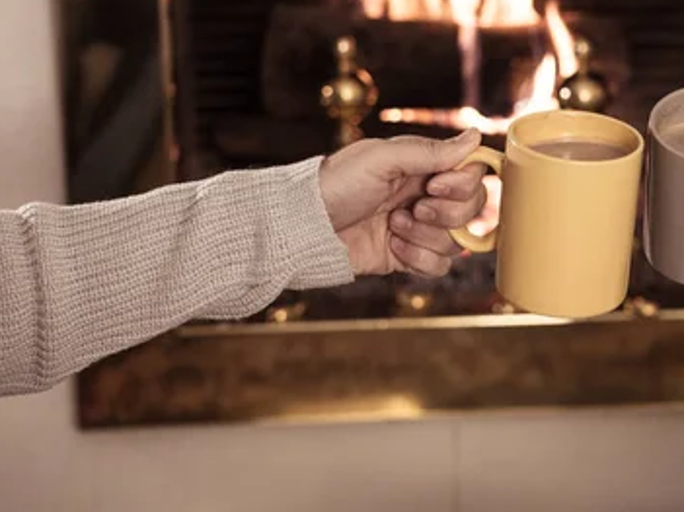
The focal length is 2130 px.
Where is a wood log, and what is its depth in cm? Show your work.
Pixel: (414, 57)
Edges: (262, 65), (624, 57)
Size in the image = sqrt((624 - 262)^2 + (65 - 57)^2) = 362 px
Physical size ≈ 42.7 cm
Depth = focal length * physical size / size in the image = 2130 * 42.7 / 362 = 251.2 cm
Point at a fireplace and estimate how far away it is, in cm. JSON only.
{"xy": [480, 41], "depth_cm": 251.1}
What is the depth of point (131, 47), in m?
2.293
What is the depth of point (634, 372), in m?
2.430
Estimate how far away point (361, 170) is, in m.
1.940
